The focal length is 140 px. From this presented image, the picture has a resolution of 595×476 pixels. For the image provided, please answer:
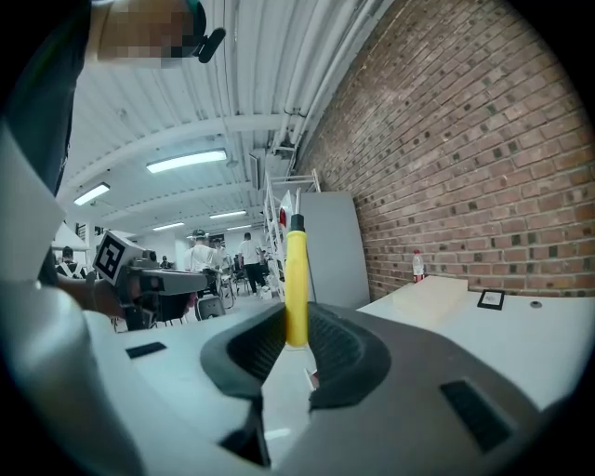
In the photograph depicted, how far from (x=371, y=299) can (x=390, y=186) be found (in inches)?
36.83

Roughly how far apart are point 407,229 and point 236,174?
3208 millimetres

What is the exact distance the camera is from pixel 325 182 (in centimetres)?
161.4

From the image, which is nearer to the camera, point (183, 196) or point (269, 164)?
point (269, 164)

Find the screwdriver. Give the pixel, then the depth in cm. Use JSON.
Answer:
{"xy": [296, 278], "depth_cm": 11.5}

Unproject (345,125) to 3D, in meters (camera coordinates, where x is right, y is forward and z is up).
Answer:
(0.446, 1.056, 1.018)

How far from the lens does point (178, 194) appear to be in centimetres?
279.6

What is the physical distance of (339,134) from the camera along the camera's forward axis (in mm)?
1168

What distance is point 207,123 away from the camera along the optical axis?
1294 mm

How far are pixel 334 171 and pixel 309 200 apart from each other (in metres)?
0.657

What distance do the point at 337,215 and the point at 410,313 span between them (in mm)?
797

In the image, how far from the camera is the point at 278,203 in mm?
1521

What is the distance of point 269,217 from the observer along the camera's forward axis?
7.913 feet

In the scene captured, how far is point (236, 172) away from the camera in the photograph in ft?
9.136

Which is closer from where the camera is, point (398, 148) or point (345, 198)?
point (398, 148)

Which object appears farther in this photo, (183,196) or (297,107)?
(183,196)

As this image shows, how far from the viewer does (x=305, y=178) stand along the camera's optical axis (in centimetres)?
175.3

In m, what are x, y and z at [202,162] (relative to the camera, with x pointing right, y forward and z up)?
(-1.334, 1.629, 1.037)
